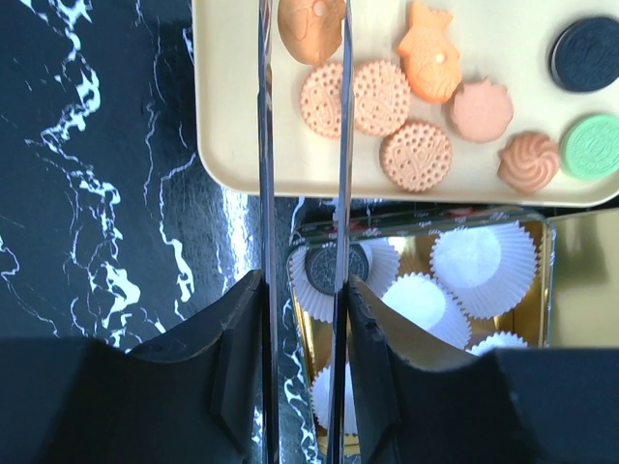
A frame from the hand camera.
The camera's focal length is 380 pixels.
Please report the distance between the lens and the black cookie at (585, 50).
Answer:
24.0 cm.
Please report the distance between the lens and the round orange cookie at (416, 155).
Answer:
25.9 cm.
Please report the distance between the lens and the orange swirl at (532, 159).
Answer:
25.6 cm.
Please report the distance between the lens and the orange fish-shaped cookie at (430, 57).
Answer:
23.7 cm.
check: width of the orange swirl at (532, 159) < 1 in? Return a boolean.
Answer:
False
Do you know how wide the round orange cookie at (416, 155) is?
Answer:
4.7 cm.
